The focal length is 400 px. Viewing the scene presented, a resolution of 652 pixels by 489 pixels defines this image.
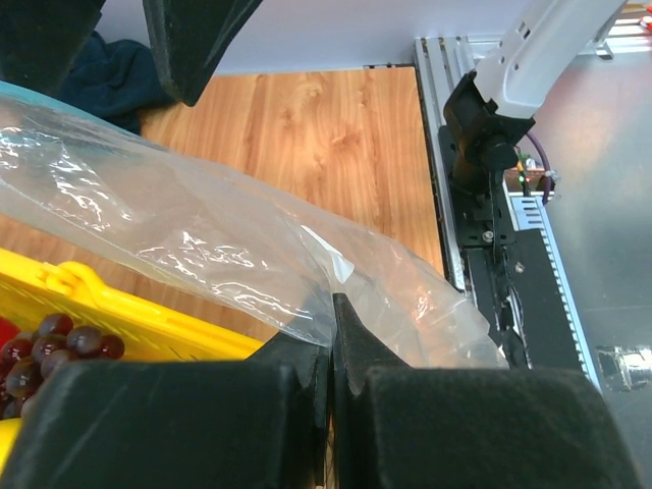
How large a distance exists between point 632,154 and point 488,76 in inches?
12.18

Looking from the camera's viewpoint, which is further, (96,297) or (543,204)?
(543,204)

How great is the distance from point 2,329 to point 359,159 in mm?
444

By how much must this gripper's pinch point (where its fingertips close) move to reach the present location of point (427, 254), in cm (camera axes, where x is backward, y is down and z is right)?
(-33.9, -1.1, 11.7)

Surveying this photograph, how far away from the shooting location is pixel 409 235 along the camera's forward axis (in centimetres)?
50.3

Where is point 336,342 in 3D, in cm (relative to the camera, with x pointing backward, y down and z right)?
(-9.3, 2.2, 0.1)

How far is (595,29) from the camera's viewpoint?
12.86 inches

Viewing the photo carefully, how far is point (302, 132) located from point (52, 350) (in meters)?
0.442

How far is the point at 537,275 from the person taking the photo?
0.463m

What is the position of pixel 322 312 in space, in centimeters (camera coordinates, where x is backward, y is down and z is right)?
(-11.5, 1.9, -0.3)

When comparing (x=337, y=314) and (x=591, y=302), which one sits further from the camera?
(x=591, y=302)

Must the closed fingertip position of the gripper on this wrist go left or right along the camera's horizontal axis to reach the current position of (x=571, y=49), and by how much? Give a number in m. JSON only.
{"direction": "right", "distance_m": 0.207}

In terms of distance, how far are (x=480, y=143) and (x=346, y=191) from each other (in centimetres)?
18.6

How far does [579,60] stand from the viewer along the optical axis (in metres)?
0.643

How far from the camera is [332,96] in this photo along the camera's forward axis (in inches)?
24.77

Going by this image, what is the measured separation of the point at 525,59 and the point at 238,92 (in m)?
0.446

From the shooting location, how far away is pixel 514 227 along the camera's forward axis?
1.639ft

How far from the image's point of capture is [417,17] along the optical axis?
655mm

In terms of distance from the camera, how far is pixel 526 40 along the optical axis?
34.6cm

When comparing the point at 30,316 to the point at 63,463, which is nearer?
the point at 63,463

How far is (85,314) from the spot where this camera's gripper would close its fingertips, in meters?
0.185

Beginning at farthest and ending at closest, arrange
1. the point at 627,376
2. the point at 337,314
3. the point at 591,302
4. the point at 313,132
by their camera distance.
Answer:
the point at 313,132, the point at 591,302, the point at 627,376, the point at 337,314

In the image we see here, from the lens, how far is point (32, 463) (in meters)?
0.030

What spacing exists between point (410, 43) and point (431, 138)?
0.767ft

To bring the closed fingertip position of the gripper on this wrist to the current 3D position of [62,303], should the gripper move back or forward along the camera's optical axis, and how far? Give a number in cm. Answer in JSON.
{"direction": "forward", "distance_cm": 9.6}

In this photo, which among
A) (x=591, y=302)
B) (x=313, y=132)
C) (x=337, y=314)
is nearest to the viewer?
(x=337, y=314)

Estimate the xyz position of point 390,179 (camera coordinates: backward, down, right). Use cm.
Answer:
(-54.5, -9.3, 8.0)
